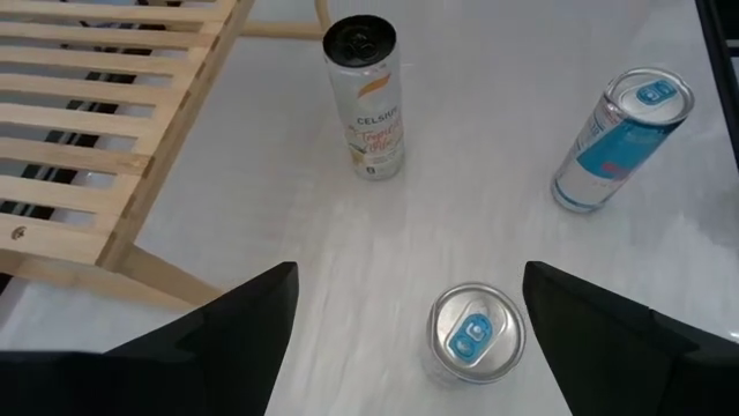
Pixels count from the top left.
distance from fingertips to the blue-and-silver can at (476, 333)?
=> Approx. 4.2 inches.
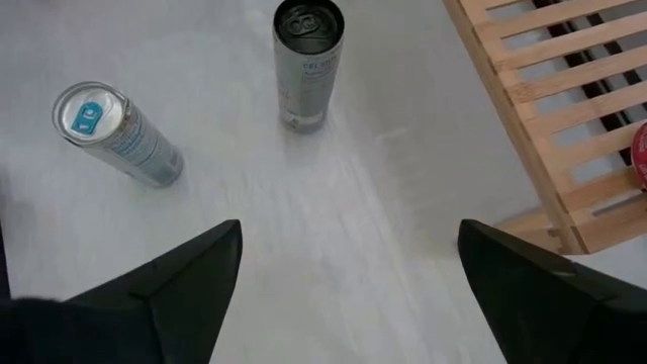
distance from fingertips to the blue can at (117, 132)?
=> Approx. 8.7 inches.
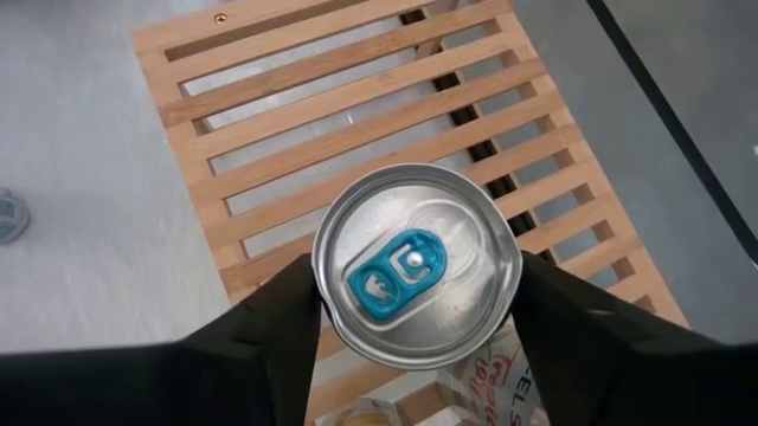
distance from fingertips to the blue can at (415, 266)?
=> Approx. 0.6 inches.
